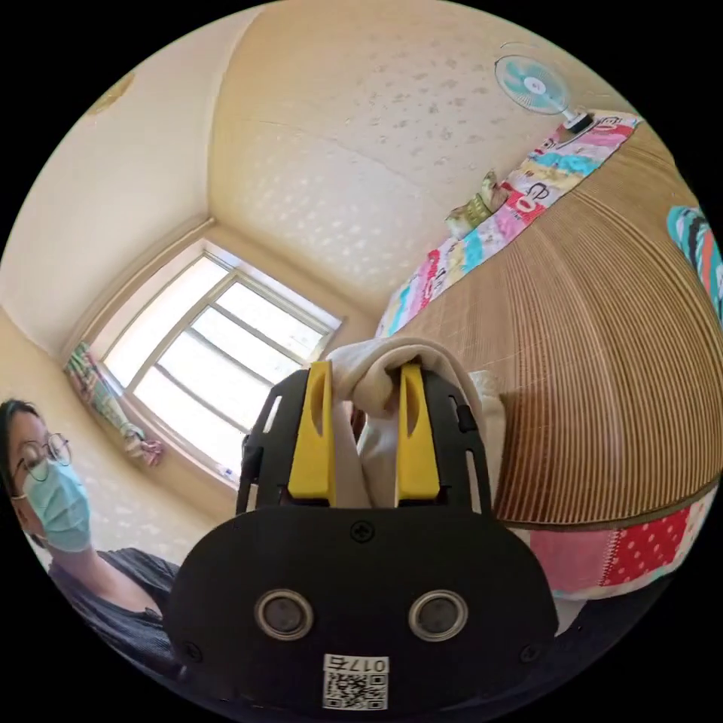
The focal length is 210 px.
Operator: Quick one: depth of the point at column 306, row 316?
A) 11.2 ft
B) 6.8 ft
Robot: B
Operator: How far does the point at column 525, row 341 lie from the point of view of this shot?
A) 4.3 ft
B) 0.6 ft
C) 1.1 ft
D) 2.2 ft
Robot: C
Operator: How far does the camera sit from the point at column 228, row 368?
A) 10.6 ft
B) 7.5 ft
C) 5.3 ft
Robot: C
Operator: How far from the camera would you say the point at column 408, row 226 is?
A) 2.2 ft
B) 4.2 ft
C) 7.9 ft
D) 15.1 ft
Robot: B
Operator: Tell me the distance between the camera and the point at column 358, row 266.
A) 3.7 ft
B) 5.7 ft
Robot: B
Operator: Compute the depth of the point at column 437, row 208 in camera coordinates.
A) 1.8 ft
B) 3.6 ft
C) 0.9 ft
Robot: B
